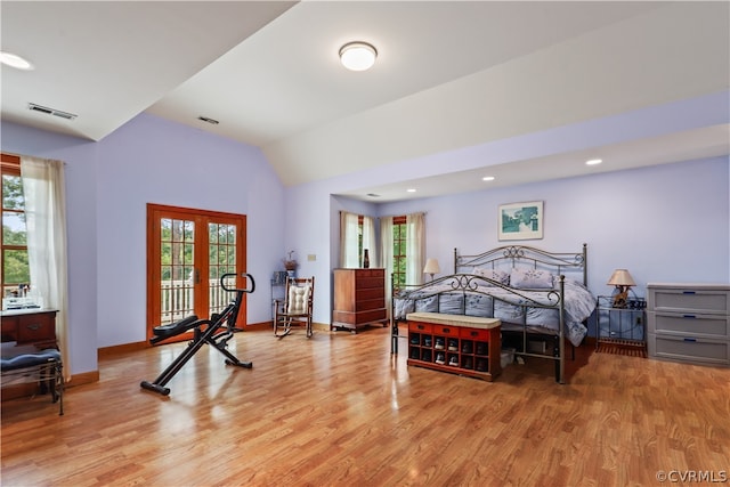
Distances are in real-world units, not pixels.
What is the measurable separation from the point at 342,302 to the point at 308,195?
2245mm

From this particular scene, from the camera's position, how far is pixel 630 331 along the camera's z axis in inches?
205

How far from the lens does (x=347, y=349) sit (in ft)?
16.9

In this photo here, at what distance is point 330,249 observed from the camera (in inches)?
267

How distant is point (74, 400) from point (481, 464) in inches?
139

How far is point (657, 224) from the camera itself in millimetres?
5047

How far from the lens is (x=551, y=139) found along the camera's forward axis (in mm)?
4461

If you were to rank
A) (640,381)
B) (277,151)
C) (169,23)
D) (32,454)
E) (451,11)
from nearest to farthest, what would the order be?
(169,23)
(32,454)
(451,11)
(640,381)
(277,151)

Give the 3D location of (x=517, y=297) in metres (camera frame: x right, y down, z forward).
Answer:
(1.87, 0.66, 4.40)

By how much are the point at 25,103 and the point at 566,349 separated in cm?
647

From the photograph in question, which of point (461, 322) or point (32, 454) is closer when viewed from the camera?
point (32, 454)

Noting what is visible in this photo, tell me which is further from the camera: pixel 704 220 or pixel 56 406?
pixel 704 220

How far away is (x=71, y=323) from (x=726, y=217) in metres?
7.77

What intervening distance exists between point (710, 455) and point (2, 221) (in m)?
6.20

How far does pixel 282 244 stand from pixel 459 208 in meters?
3.62

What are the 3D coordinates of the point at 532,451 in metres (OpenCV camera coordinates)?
(1.10, 1.36, 2.35)

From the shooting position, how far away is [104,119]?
3.23 m

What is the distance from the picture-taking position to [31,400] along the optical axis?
3246 mm

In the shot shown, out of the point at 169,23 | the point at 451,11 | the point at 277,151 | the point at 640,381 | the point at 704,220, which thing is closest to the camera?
the point at 169,23

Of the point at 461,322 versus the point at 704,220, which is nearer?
the point at 461,322

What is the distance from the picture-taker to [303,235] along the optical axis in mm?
7137

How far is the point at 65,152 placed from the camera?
11.9ft

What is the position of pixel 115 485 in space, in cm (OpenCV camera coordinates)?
(-140, 136, 201)
